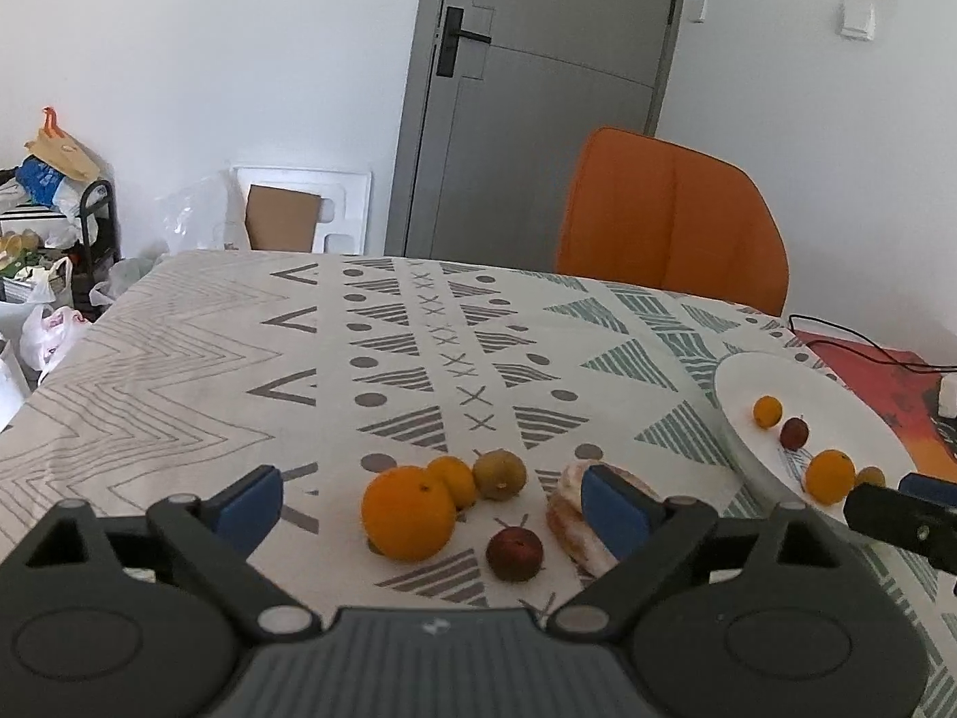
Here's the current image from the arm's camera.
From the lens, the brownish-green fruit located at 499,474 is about 24.1 centimetres away.
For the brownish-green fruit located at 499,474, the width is 2.6 centimetres.
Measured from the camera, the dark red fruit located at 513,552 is 20.4 centimetres away.
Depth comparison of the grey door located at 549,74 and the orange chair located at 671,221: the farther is the grey door.
